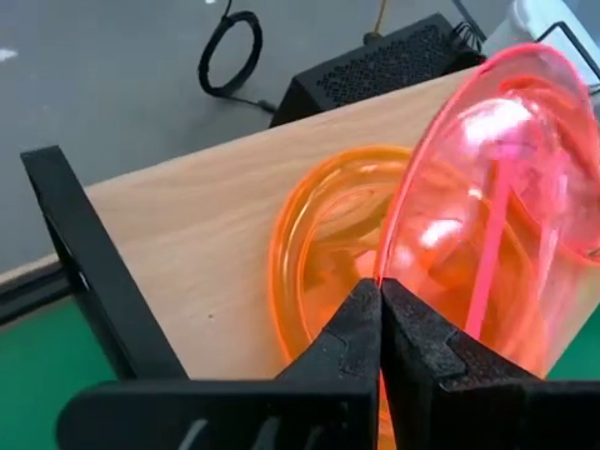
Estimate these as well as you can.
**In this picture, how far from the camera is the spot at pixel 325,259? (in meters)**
0.178 meters.

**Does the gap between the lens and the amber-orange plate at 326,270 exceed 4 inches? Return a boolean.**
True

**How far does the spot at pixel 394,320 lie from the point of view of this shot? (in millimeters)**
77 millimeters.

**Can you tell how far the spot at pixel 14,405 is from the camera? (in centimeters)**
23.9 centimeters.

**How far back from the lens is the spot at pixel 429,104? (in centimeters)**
25.3 centimeters.

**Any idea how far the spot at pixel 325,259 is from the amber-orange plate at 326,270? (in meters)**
0.005 meters.

